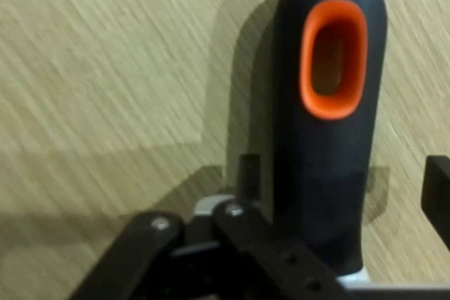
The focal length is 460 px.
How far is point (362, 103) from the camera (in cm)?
15.8
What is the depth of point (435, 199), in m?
0.153
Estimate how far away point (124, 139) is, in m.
0.184
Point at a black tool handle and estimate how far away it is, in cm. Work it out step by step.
Position in the image: (328, 160)
Endpoints: (272, 115), (374, 126)
Apparent size = sqrt((374 - 272)**2 + (126 - 115)**2) = 103 px
Physical size ~ 3.6 cm
Depth = focal length * physical size / apparent size = 460 * 3.6 / 103 = 16.1 cm
